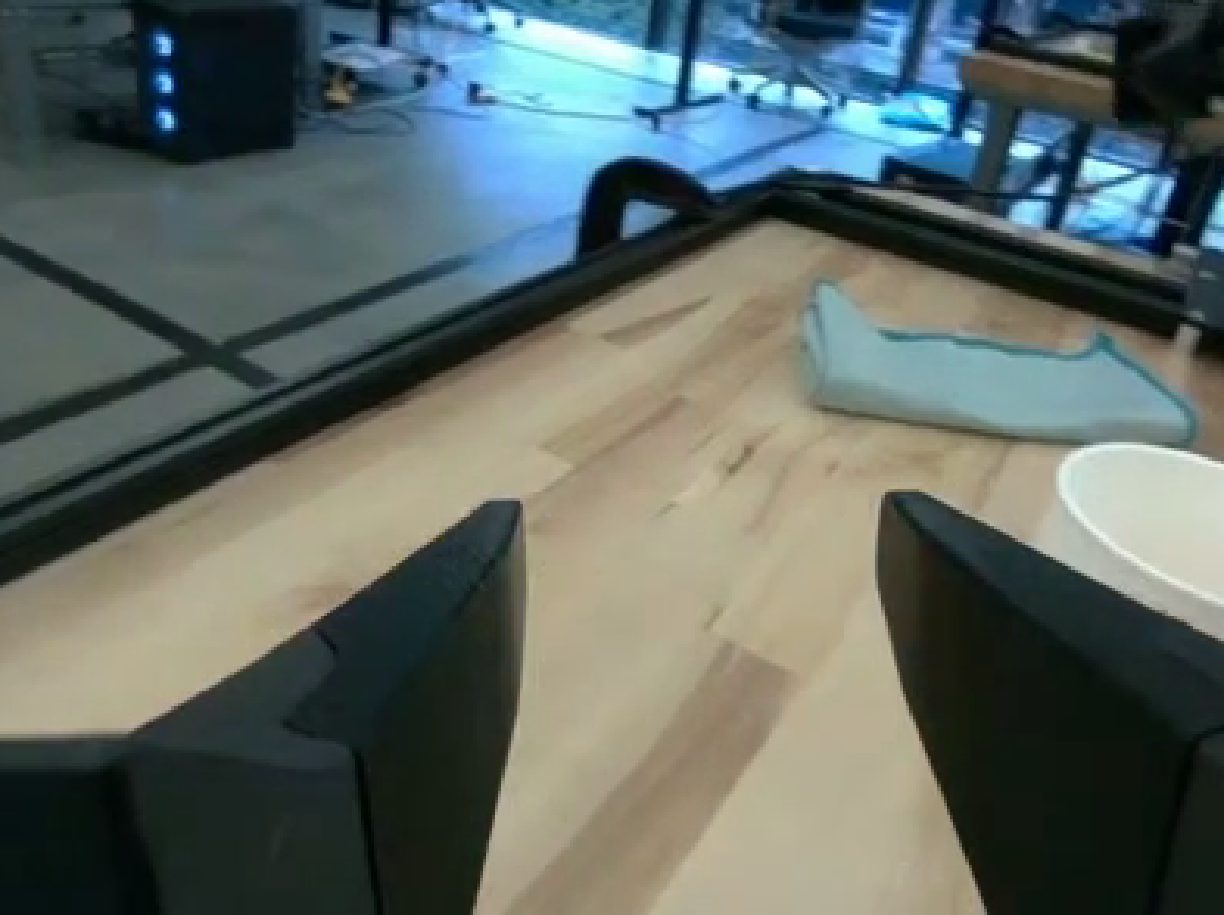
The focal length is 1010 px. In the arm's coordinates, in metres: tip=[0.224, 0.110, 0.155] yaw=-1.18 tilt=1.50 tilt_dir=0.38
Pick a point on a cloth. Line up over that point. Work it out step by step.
Cloth: pixel (901, 375)
Going straight down, the gripper lands: below the image
Error right in the image ≈ 0.167 m
Error up in the image ≈ 0.390 m
Image right, in the arm's axes = (cos(yaw), sin(yaw)) = (cos(-1.18), sin(-1.18)) = (0.381, -0.925)
Image up, in the arm's axes = (-sin(yaw), cos(yaw)) = (0.925, 0.381)
Move = error right × image right + error up × image up = 0.167 × (0.381, -0.925) + 0.390 × (0.925, 0.381) = (0.424, -0.006) m
Goal = tip + move = (0.224, 0.110) + (0.424, -0.006) = (0.648, 0.104) m
Distance to move = √(0.424² + (-0.006)²) = 0.424 m
Lined up before moving (within 0.02 m)? 0.424 ≥ 0.02, so no
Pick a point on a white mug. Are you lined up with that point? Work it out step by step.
White mug: pixel (1206, 543)
Going straight down, the gripper lands: below the image
Error right in the image ≈ 0.189 m
Error up in the image ≈ 0.165 m
Image right, in the arm's axes = (cos(yaw), sin(yaw)) = (cos(-1.18), sin(-1.18)) = (0.381, -0.925)
Image up, in the arm's axes = (-sin(yaw), cos(yaw)) = (0.925, 0.381)
Move = error right × image right + error up × image up = 0.189 × (0.381, -0.925) + 0.165 × (0.925, 0.381) = (0.225, -0.112) m
Goal = tip + move = (0.224, 0.110) + (0.225, -0.112) = (0.449, -0.002) m
Distance to move = √(0.225² + (-0.112)²) = 0.251 m
Lined up (within 0.02 m)? 0.251 ≥ 0.02, so no
